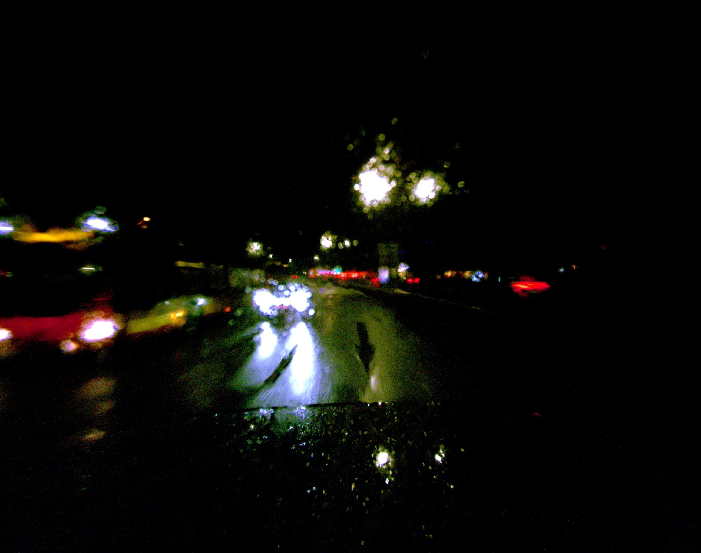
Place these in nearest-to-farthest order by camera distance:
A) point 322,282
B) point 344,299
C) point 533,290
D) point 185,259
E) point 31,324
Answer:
1. point 31,324
2. point 185,259
3. point 533,290
4. point 344,299
5. point 322,282

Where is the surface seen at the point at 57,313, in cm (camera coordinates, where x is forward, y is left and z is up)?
(485, 580, -68)

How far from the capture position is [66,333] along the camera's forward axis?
188 inches

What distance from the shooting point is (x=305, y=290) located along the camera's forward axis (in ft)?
33.7

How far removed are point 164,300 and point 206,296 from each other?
1.85 meters

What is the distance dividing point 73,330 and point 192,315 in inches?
118

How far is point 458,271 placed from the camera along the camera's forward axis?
51.2 metres

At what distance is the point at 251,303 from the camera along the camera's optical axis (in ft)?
40.4

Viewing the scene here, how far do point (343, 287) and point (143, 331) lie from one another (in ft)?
121

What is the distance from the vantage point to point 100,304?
4894mm

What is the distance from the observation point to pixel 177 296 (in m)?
7.44

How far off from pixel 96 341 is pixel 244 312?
6.51 metres

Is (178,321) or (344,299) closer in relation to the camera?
(178,321)

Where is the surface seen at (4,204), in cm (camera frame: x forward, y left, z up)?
(787, 1110, 240)

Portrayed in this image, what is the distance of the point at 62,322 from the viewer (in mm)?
4766

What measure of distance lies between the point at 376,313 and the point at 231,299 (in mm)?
6393

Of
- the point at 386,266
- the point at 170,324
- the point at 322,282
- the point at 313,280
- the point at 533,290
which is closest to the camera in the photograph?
the point at 170,324

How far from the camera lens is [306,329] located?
8.34m

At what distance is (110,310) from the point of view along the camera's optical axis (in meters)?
5.07

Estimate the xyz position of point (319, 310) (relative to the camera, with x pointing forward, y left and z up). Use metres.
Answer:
(13.04, 1.69, -1.66)

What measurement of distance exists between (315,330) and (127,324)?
461 centimetres

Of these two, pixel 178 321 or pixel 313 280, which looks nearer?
pixel 178 321

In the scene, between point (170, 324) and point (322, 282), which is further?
point (322, 282)
